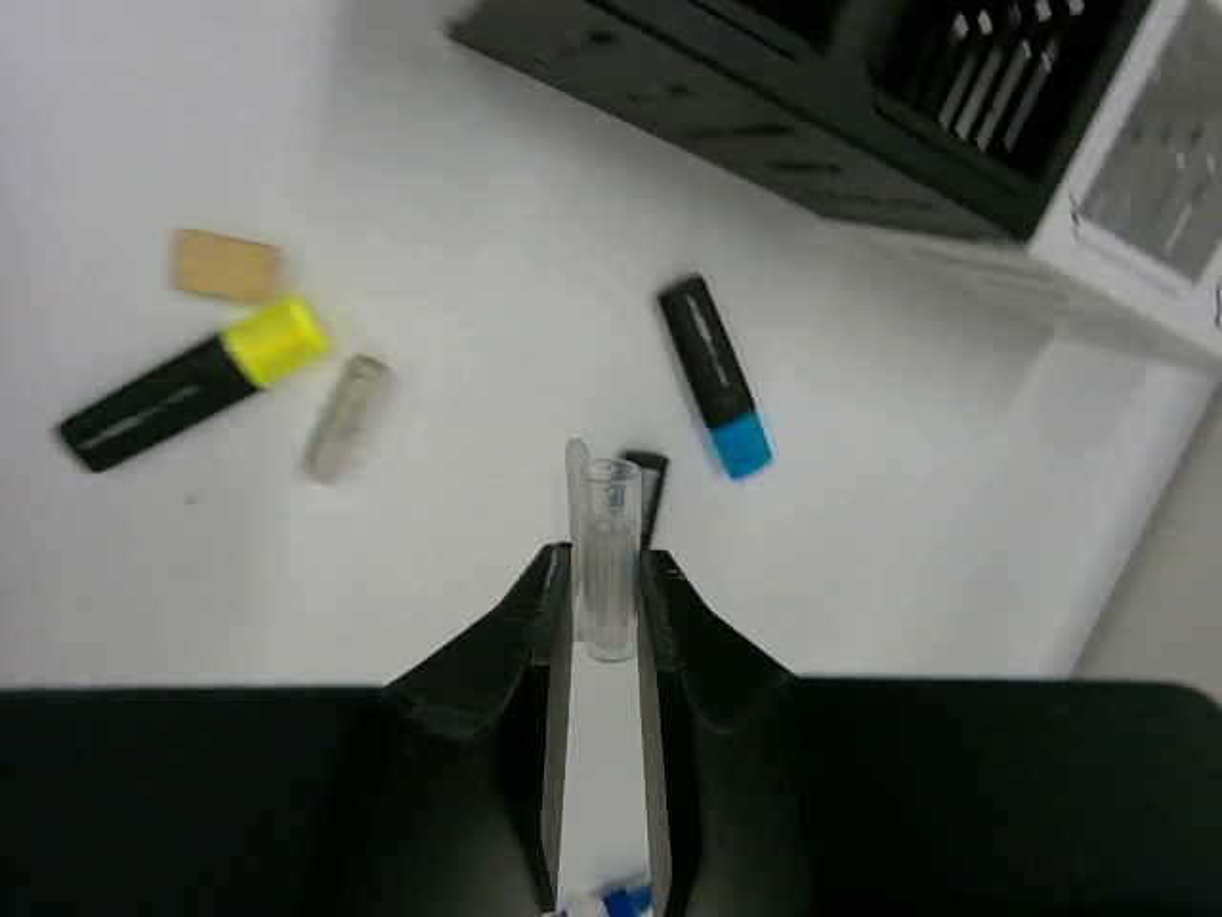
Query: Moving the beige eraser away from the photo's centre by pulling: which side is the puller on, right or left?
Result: left
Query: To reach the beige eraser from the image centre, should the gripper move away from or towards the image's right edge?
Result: away from
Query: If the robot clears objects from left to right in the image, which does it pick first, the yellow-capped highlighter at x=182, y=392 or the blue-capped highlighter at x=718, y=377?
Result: the yellow-capped highlighter
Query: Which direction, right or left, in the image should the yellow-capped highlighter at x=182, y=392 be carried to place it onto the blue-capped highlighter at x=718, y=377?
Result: right
